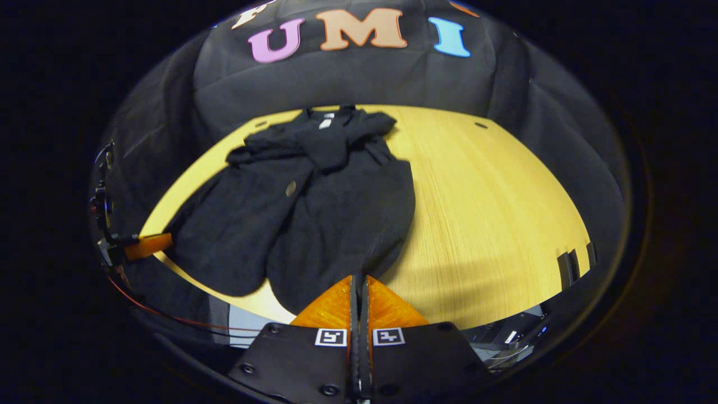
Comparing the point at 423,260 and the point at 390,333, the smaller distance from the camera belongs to the point at 390,333.
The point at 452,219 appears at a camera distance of 8.6 in.
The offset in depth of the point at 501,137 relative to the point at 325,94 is -7.0 in.
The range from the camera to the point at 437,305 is 5.9 in.
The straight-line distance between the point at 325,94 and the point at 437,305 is 34.4 in.
